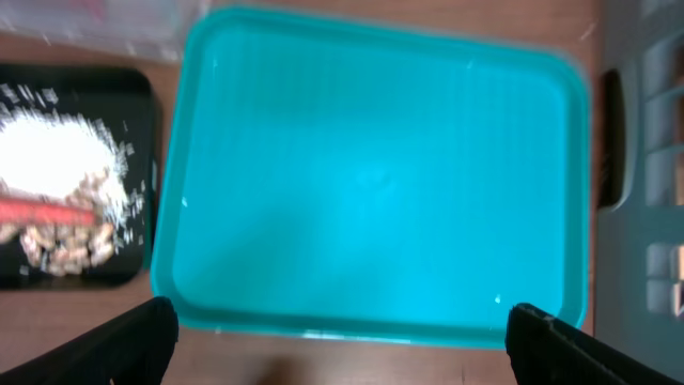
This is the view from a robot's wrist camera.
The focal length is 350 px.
The depth of pixel 566,370 is 7 cm.
The vector from pixel 295,309 to pixel 91,215 has a length of 20 cm.
The straight-line distance between pixel 195,202 and pixel 73,349 is 27 cm.
The straight-line distance between pixel 566,370 and pixel 540,155 is 35 cm.
Compared with pixel 73,349, pixel 295,309 is farther from the lens by 26 cm.
The depth at pixel 195,202 is 32 cm.
